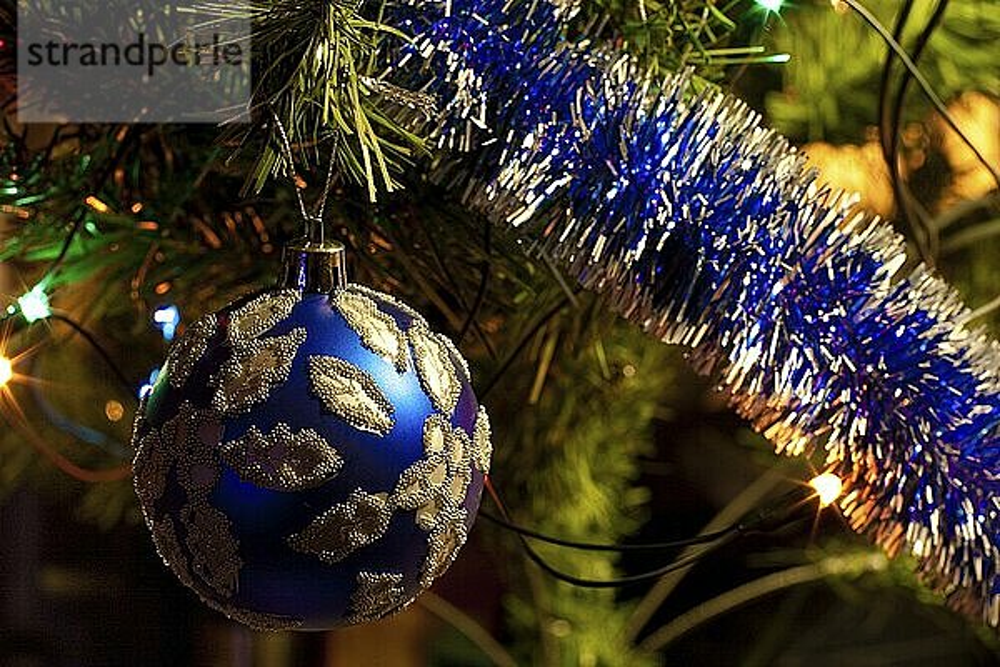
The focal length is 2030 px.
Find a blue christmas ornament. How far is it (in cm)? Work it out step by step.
Pixel: (310, 454)
Endpoints: (257, 624), (364, 287)
Apparent span = sqrt((364 - 257)**2 + (624 - 287)**2) = 354 px
Physical span ~ 7.9 cm
Distance from the camera = focal length * physical span / apparent span = 2030 * 7.9 / 354 = 45.3 cm
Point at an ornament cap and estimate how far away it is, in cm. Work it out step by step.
Pixel: (314, 265)
Endpoints: (282, 267), (345, 265)
Apparent span = sqrt((345 - 282)**2 + (267 - 265)**2) = 63 px
Physical span ~ 1.5 cm
Distance from the camera = focal length * physical span / apparent span = 2030 * 1.5 / 63 = 48.3 cm
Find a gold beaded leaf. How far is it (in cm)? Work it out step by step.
Pixel: (282, 459)
Endpoints: (222, 454), (342, 462)
Apparent span = sqrt((342 - 222)**2 + (462 - 454)**2) = 120 px
Physical span ~ 2.6 cm
Distance from the camera = focal length * physical span / apparent span = 2030 * 2.6 / 120 = 44.0 cm
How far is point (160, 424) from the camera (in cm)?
46.2
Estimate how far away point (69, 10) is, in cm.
58.4
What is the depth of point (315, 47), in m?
0.473
